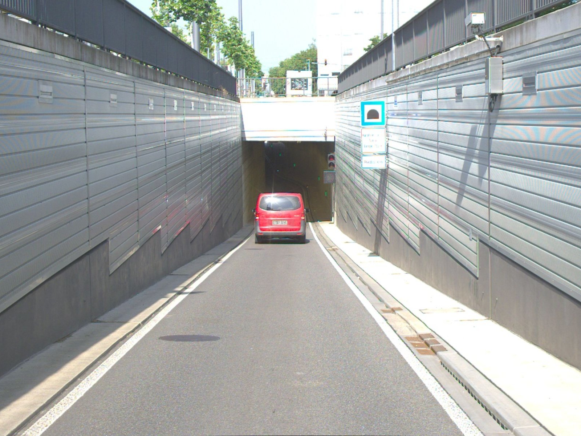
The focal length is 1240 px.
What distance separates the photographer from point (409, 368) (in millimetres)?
11483

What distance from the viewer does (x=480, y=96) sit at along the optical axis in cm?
1652

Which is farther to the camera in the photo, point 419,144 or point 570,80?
point 419,144

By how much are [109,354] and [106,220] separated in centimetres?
370

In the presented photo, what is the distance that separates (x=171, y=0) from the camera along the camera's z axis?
1567 inches

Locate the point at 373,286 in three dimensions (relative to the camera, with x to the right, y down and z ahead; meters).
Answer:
(1.46, 1.20, 21.96)

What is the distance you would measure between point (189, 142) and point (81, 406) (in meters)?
19.1

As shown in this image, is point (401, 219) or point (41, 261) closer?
point (41, 261)

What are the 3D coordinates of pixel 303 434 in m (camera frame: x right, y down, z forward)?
(0.08, 1.41, 8.19)

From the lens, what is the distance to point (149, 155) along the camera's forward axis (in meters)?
20.2

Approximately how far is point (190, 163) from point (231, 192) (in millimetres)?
16465

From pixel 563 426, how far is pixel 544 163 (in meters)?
4.54

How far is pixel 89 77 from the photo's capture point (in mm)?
14505

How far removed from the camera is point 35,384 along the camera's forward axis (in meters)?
10.2

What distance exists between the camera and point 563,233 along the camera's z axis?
37.8ft

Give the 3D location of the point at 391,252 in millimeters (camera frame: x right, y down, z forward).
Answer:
(2681, 901, 32943)

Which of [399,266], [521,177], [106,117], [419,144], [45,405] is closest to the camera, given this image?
[45,405]

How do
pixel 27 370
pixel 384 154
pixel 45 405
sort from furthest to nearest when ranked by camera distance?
1. pixel 384 154
2. pixel 27 370
3. pixel 45 405

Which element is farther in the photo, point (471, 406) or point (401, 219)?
point (401, 219)

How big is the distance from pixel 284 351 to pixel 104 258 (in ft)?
11.9

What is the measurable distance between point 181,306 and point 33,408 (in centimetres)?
909

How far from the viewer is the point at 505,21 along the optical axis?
1557 centimetres

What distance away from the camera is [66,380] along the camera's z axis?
10.4 meters
